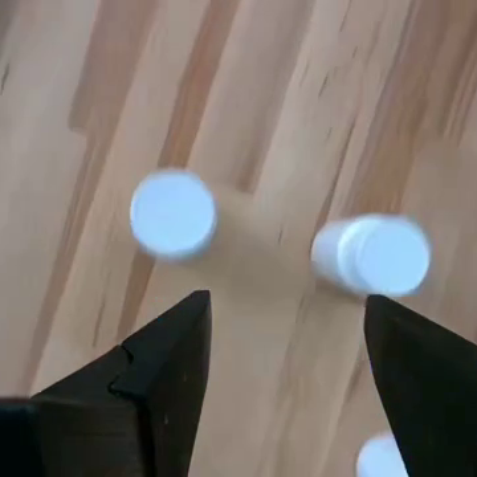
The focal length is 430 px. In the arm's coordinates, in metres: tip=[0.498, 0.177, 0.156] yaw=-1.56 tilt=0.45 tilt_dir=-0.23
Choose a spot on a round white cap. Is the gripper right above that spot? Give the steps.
Round white cap: pixel (171, 210)
Where the gripper would land: (246, 296)
Offset right in the picture ≈ -0.039 m
Offset up in the picture ≈ 0.038 m
Picture right, in the arm's axes = (cos(yaw), sin(yaw)) = (cos(-1.56), sin(-1.56)) = (0.011, -1.000)
Picture up, in the arm's axes = (-sin(yaw), cos(yaw)) = (1.000, 0.011)
Move = offset right × picture right + offset up × picture up = -0.039 × (0.011, -1.000) + 0.038 × (1.000, 0.011) = (0.038, 0.039) m
Goal = tip + move = (0.498, 0.177) + (0.038, 0.039) = (0.536, 0.216) m
Length of the move = √(0.038² + 0.039²) = 0.054 m
Lined up (within 0.02 m)? 0.054 ≥ 0.02, so no
